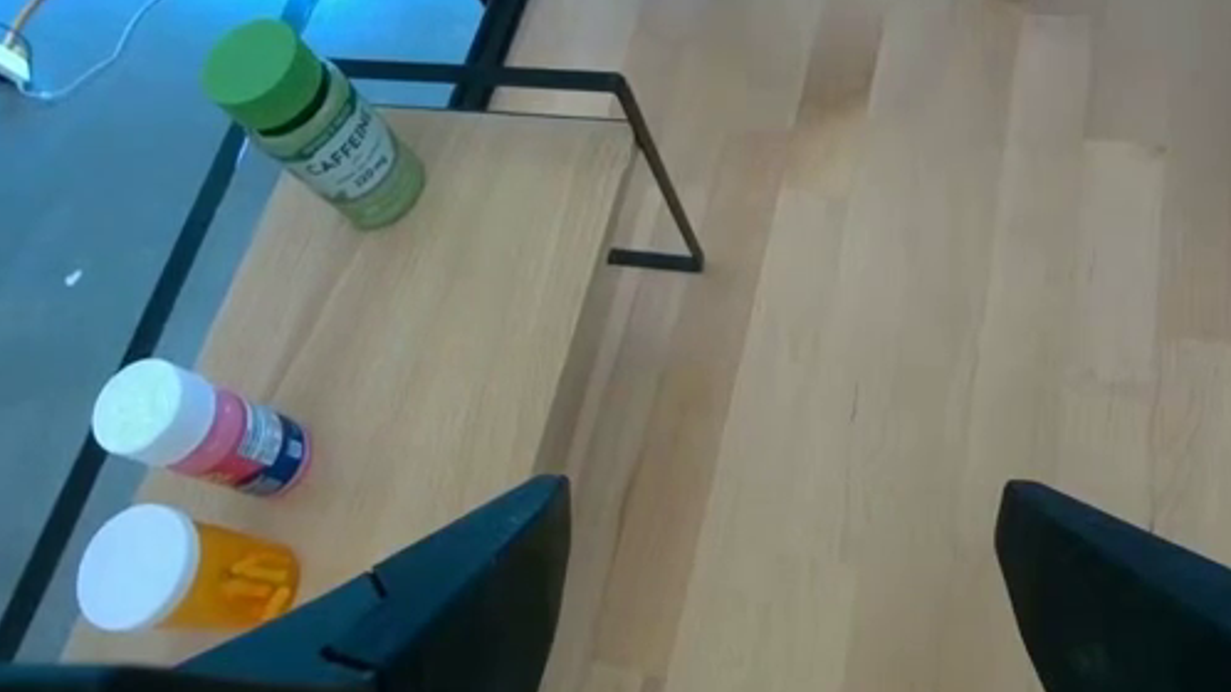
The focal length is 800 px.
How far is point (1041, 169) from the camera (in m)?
0.513
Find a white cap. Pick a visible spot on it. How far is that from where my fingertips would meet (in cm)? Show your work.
Where the fingertips would meet: at (787, 523), depth ~ 11.0 cm
White cap: at (144, 549), depth ~ 29.0 cm
Ahead = object depth - fingertip depth = 29.0 - 11.0 = 18.0 cm
Right of the fingertips ~ -21.8 cm
Down from the fingertips ~ 4.2 cm
Distance = sqrt(ahead**2 + right**2 + down**2) = sqrt(18.0**2 + (-21.8)**2 + 4.2**2) = 28.6 cm
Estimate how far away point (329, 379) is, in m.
0.378
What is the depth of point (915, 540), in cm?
44.4
